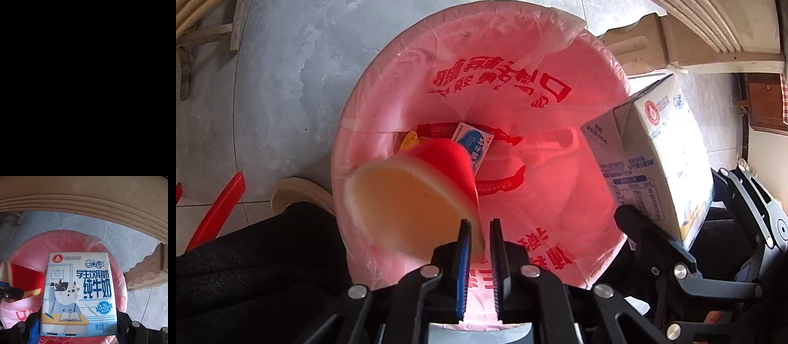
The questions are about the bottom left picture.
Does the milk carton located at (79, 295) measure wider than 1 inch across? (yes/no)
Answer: yes
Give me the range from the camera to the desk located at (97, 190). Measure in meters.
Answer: 0.074 meters
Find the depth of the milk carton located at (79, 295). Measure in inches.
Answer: 3.6 inches
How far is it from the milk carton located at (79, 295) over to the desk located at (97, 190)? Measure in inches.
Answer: 3.7 inches
